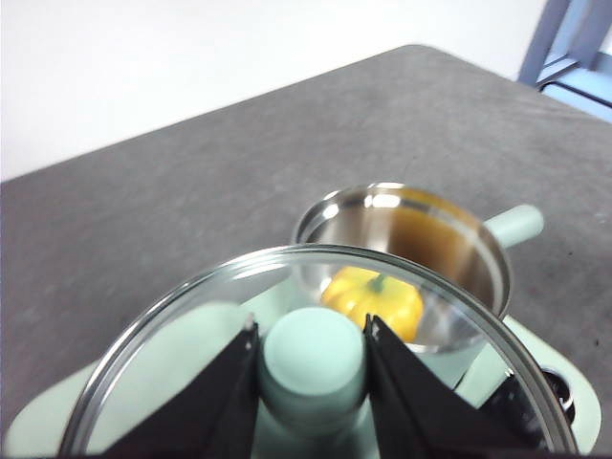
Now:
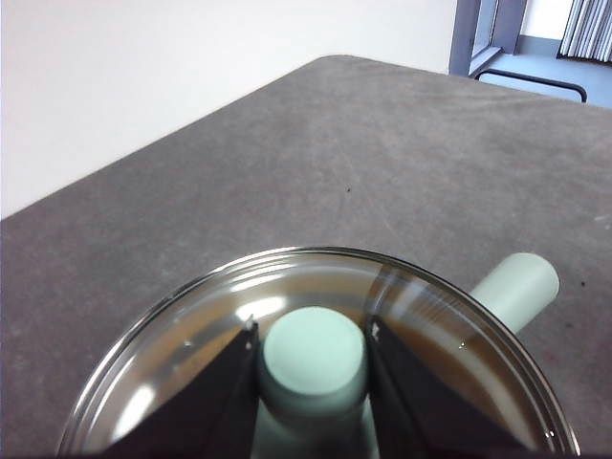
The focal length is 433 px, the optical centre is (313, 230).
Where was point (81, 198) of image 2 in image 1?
[217, 123]
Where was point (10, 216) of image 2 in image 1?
[167, 126]
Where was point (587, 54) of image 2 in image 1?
out of view
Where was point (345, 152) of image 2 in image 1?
[416, 128]
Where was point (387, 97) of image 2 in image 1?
[458, 90]
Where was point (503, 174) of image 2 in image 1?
[536, 169]
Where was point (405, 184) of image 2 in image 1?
[459, 161]
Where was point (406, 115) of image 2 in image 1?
[471, 108]
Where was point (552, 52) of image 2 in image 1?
out of view
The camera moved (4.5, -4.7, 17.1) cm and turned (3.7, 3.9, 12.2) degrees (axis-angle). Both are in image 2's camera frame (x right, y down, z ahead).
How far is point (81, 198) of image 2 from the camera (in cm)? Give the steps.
In image 1: (217, 123)
Lens distortion: small
Without the rotation = (217, 123) rotated by (-3.7, -3.9, -12.2) degrees = (169, 176)
Disparity in x = 169 - 81 = 88 px
Pixels from centre = 169 - 313 = -144 px
Depth = (focal length · move right - pixels from centre · move ahead) / disparity = (433 · 4.5 - (-144) · 17.1) / 88 = (1948.5 - (-2462.4)) / 88 = 4410.9 / 88 = 50.1 cm
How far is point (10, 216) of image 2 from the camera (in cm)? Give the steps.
In image 1: (167, 126)
Lens distortion: small
Without the rotation = (167, 126) rotated by (-3.7, -3.9, -12.2) degrees = (119, 189)
Disparity in x = 119 - 10 = 109 px
Pixels from centre = 119 - 313 = -194 px
Depth = (focal length · move right - pixels from centre · move ahead) / disparity = (433 · 4.5 - (-194) · 17.1) / 109 = (1948.5 - (-3317.4)) / 109 = 5265.9 / 109 = 48.3 cm
